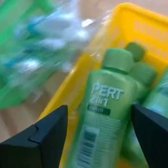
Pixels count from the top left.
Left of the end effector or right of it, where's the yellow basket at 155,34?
Right
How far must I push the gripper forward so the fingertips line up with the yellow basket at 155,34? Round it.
0.04 metres
